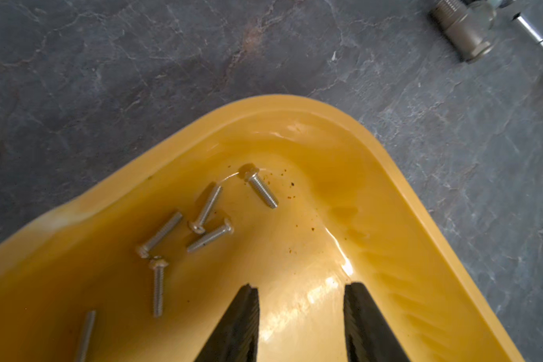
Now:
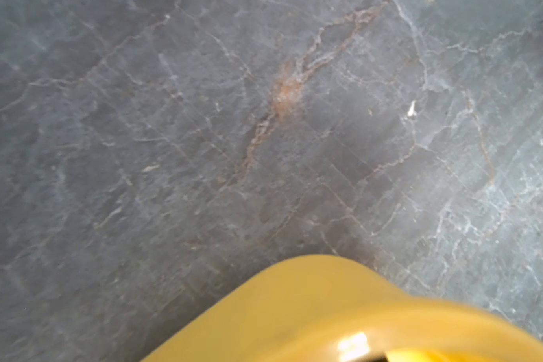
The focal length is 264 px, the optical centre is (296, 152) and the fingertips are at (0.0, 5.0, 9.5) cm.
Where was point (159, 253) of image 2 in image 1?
[166, 132]
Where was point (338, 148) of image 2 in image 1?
[286, 75]
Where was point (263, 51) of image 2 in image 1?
[235, 11]
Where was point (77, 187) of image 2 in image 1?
[109, 83]
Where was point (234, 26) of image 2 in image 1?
out of view
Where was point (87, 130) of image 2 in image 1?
[117, 47]
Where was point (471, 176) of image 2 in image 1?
[375, 102]
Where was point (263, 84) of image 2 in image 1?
[236, 31]
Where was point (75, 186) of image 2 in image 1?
[108, 83]
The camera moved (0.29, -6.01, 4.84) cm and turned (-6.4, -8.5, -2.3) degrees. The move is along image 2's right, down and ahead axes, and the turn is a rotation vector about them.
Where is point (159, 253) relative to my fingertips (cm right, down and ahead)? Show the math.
In image 1: (166, 132)
Lens distortion: small
Corrected for the turn = (166, 132) rotated by (6.4, 8.5, 2.3) degrees = (212, 100)
Parallax in y = 100 - 253 = -153 px
Pixels from centre = 100 - 152 = -52 px
Depth = (focal length * move down - pixels from centre * move ahead) / parallax = (264 * (-6.01) - (-52) * 4.84) / (-153) = (-1586.64 - (-251.68)) / (-153) = -1334.96 / (-153) = 8.7 cm
Right of the camera ~ -4.6 cm
Down from the camera ~ 3.1 cm
Offset = (right, down, depth) - fingertips = (-4.6, 3.1, 8.7) - (0.0, 5.0, 9.5) = (-4.6, -1.9, -0.8) cm
If I closed now, would that point be between the fingertips? no
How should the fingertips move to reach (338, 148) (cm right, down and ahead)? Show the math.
In image 1: (286, 75)
Lens distortion: small
Corrected for the turn = (286, 75) rotated by (6.4, 8.5, 2.3) degrees = (330, 42)
Parallax in y = 42 - 148 = -106 px
Pixels from centre = 42 - 152 = -110 px
Depth = (focal length * move down - pixels from centre * move ahead) / parallax = (264 * (-6.01) - (-110) * 4.84) / (-106) = (-1586.64 - (-532.4)) / (-106) = -1054.24 / (-106) = 9.9 cm
Right of the camera = (x - centre x) * depth / focal length = (338 - 296) * 9.9 / 264 = 1.6 cm
Down from the camera = (y - centre y) * depth / focal length = (148 - 152) * 9.9 / 264 = -0.1 cm
Offset = (right, down, depth) - fingertips = (1.6, -0.1, 9.9) - (0.0, 5.0, 9.5) = (1.6, -5.1, 0.4) cm
If I closed now, would that point be between the fingertips? no
